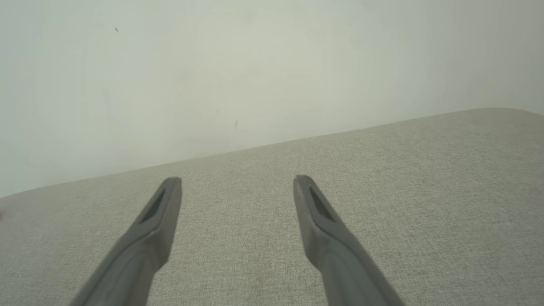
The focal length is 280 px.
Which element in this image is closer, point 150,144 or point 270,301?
point 270,301

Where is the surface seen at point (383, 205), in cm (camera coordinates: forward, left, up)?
(27.2, -10.6, -5.1)

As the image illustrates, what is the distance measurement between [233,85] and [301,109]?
152 millimetres

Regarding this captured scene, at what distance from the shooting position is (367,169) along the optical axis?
334 millimetres

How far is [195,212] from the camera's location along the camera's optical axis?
31.8 cm

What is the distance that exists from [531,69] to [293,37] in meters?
0.452

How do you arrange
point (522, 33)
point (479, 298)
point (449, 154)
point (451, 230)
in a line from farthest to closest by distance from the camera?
point (522, 33) → point (449, 154) → point (451, 230) → point (479, 298)

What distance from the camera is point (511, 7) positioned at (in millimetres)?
524

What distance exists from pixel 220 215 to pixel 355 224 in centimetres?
14.2

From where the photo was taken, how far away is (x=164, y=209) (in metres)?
0.088

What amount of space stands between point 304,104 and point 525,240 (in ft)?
1.451

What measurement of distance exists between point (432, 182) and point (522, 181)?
0.252 feet

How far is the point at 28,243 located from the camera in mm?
323

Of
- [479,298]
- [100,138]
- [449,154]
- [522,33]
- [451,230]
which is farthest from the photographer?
[100,138]

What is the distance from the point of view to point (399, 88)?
0.586 m

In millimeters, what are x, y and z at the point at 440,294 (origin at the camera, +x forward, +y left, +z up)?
(188, -115, -96)

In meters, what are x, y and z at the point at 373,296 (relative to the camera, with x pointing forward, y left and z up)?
(0.063, -0.024, -0.033)

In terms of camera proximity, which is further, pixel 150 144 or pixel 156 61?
pixel 150 144

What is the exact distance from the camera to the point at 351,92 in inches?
23.33

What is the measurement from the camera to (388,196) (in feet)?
0.930

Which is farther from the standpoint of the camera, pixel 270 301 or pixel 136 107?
pixel 136 107

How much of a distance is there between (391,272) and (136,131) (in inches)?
24.10

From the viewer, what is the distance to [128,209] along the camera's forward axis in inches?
13.86
